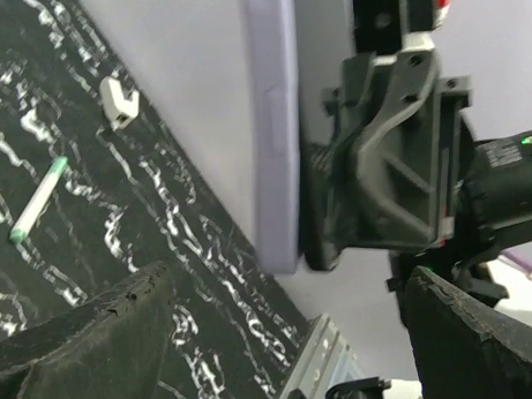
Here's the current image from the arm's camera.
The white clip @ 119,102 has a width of 5 cm.
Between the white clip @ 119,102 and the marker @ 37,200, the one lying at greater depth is the white clip.
